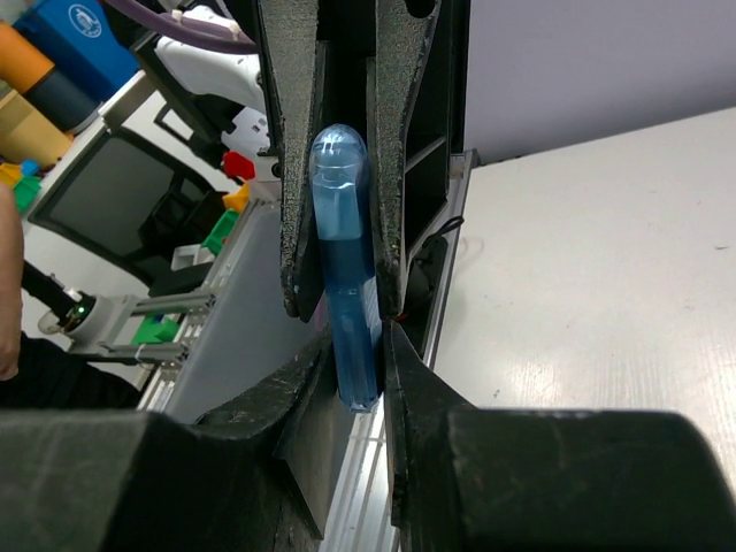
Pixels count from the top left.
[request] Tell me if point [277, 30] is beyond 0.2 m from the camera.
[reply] No.
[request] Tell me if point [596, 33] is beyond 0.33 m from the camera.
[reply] Yes.
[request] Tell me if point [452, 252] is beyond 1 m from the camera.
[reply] No.
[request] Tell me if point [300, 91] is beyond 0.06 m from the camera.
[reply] Yes.
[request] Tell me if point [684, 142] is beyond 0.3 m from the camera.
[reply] Yes.
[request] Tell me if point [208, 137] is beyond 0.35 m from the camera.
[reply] Yes.
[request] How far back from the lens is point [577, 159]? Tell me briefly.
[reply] 0.651 m, roughly.
